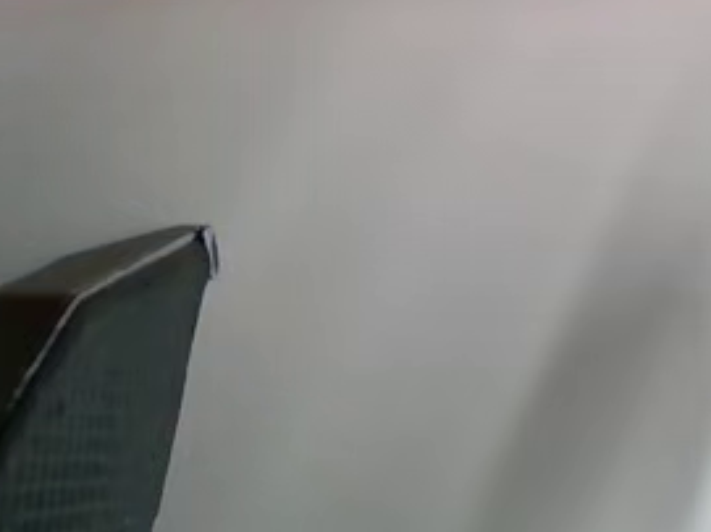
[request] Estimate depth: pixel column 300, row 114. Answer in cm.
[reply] 11.9
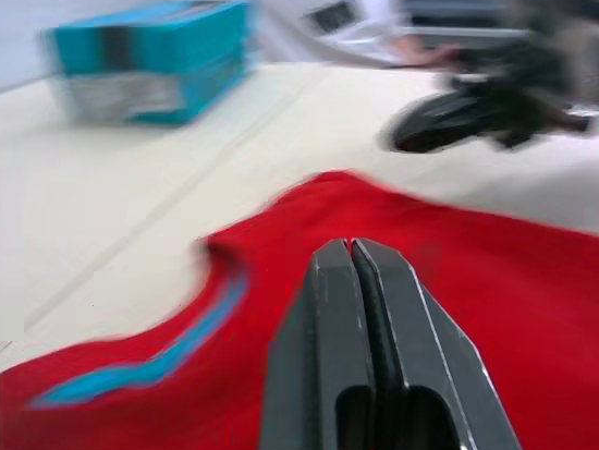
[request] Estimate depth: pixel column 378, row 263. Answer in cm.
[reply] 7.8
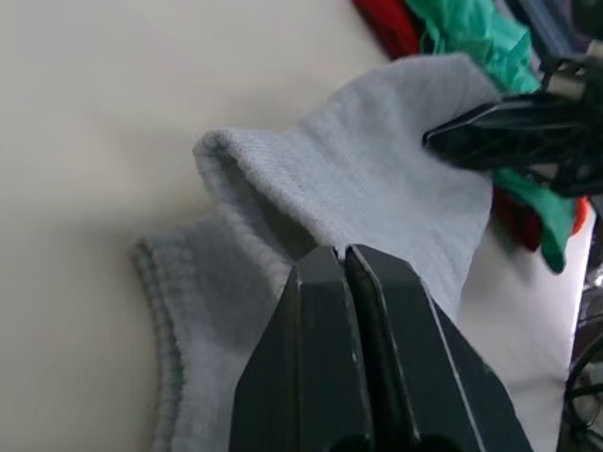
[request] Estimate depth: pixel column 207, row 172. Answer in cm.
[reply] 12.5
